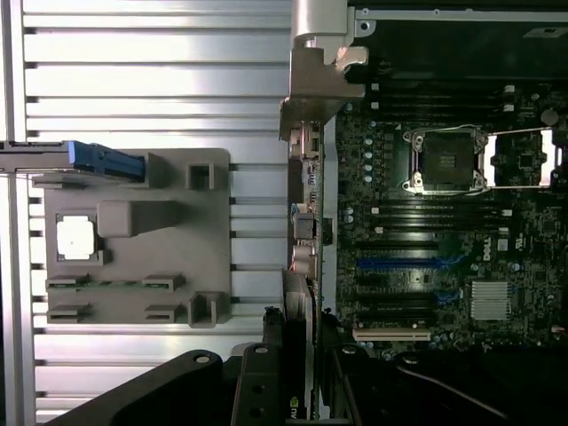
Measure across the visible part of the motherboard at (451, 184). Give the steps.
Real size ≈ 30.3 cm
Edges: (451, 82), (451, 347)
Size in pixels = 347 − 82 = 265 px
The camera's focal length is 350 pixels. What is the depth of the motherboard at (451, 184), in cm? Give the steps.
Distance = focal length × real size ÷ size in pixels = 350 × 30.3 ÷ 265 = 40.0 cm
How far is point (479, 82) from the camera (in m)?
0.386
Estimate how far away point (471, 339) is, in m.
0.406
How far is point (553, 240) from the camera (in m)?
0.399
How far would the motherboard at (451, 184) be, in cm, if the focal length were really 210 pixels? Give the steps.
Distance = focal length × real size ÷ size in pixels = 210 × 30.3 ÷ 265 = 24.0 cm
